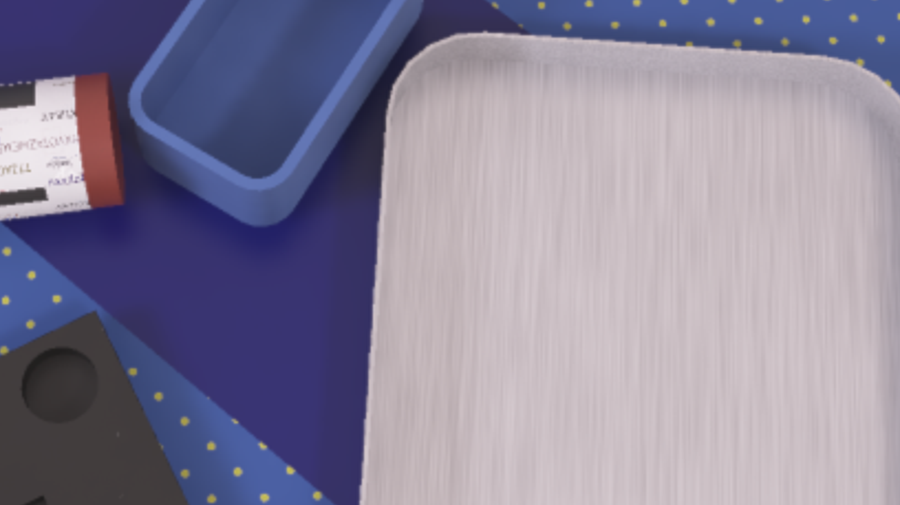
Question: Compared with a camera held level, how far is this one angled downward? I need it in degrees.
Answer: roughly 73°

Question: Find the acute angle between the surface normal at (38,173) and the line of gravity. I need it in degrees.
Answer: roughly 42°

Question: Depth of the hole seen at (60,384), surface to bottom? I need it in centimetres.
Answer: roughly 1.3 centimeters

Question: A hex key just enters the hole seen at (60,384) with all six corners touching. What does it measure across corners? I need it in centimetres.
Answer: roughly 3.5 centimeters

